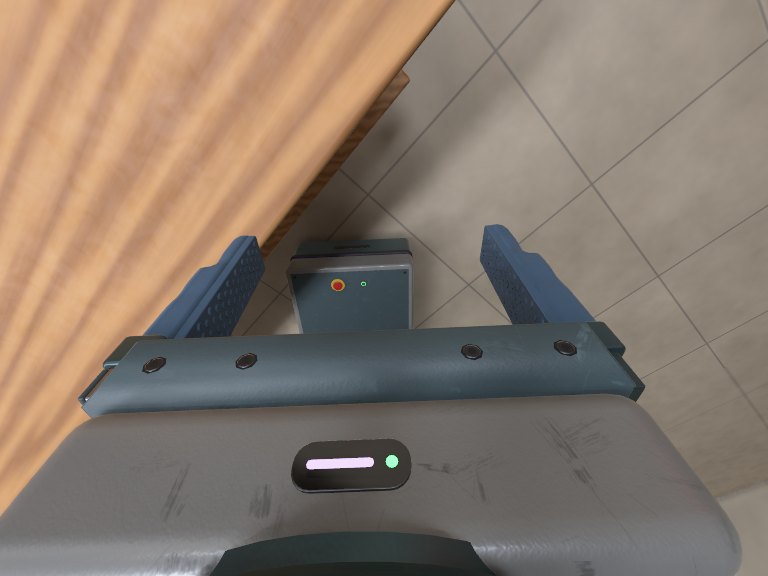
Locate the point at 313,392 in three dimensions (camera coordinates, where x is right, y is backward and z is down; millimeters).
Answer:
(-14, -65, 21)

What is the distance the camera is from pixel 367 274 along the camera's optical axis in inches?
43.61

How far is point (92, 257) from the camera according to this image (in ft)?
1.521

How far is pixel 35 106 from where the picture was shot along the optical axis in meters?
0.364

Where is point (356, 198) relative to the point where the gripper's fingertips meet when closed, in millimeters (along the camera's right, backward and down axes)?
(-98, -1066, -321)

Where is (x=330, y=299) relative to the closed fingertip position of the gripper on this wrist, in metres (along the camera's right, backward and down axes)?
(-0.186, -0.997, 0.062)

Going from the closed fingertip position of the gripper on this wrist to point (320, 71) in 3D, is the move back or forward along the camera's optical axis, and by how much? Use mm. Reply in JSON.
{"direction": "forward", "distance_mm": 189}

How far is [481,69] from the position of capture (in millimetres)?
1020

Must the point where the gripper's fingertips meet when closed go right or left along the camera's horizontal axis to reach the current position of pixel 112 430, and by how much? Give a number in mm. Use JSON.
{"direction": "left", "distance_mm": 43}

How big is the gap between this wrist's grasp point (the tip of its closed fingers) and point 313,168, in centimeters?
28.7

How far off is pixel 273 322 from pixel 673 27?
1.785 meters

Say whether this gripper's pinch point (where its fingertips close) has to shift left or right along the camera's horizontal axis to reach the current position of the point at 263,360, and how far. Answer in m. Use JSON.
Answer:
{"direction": "left", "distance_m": 0.021}

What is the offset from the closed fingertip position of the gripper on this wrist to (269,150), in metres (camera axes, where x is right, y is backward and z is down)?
(-0.133, -0.230, -0.148)

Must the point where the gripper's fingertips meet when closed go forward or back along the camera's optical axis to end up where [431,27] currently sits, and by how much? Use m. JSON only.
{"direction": "forward", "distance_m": 0.174}

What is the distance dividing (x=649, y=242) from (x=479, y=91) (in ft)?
3.178

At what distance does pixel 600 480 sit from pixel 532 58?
50.79 inches

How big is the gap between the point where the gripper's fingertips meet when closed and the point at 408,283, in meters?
0.972

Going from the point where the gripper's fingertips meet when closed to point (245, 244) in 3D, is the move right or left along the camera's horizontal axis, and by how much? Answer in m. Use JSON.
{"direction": "left", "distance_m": 0.058}

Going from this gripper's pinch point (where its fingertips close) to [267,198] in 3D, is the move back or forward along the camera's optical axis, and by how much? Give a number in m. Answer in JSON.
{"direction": "forward", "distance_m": 0.261}

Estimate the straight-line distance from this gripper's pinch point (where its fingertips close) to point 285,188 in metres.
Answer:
0.303
